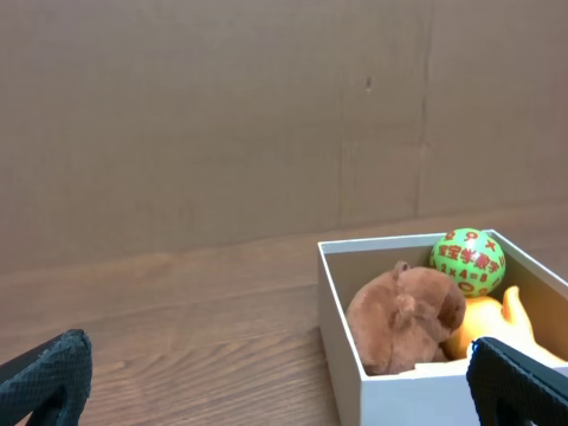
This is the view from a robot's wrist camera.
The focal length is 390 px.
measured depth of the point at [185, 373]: 36.9 centimeters
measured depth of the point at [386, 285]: 33.8 centimeters
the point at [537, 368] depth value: 7.6 centimeters
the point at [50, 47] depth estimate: 49.6 centimeters
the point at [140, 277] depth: 55.1 centimeters
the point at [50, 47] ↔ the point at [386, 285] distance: 50.8 centimeters
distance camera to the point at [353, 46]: 56.9 centimeters
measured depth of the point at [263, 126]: 58.5 centimeters
